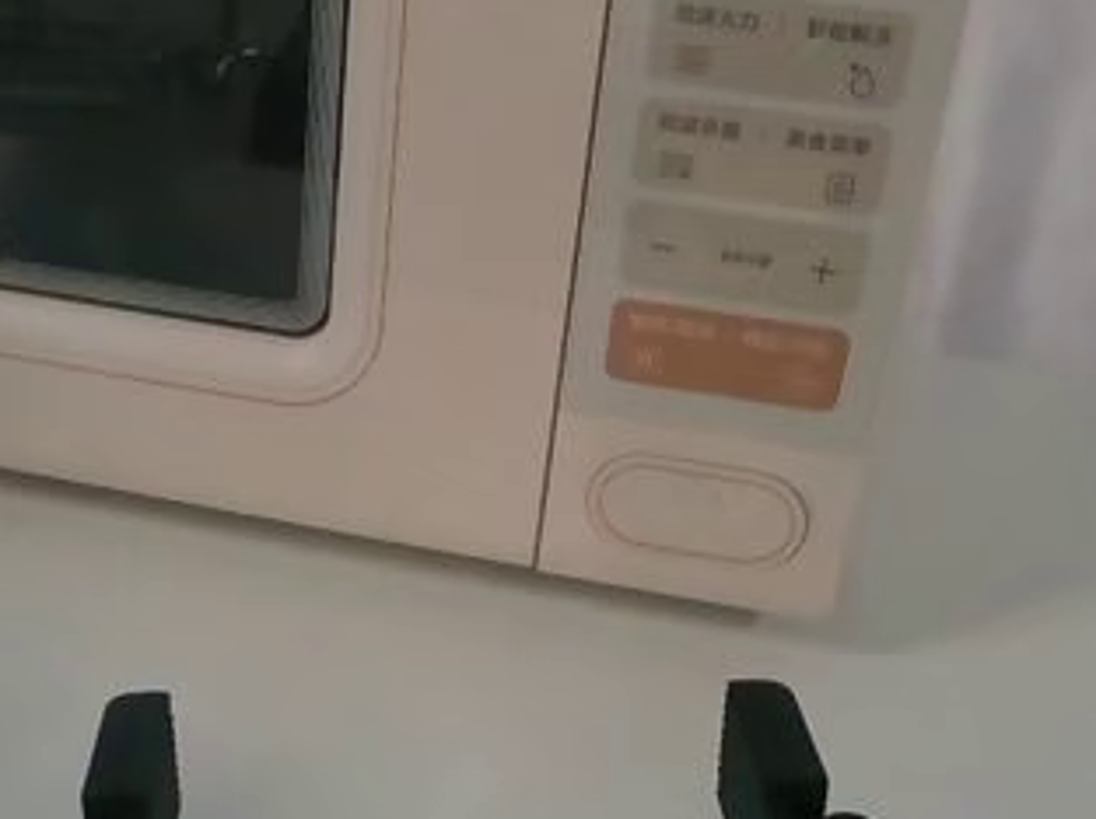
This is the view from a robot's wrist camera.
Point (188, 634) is 0.0 cm above the table.
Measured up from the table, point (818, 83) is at 16.0 cm.
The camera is 24.2 cm above the table.
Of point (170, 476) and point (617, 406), point (617, 406) is higher.
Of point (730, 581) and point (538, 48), point (730, 581) is lower.
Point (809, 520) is 4.5 cm above the table.
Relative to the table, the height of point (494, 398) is 6.4 cm.
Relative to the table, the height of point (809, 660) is 0.0 cm.
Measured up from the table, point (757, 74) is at 16.0 cm.
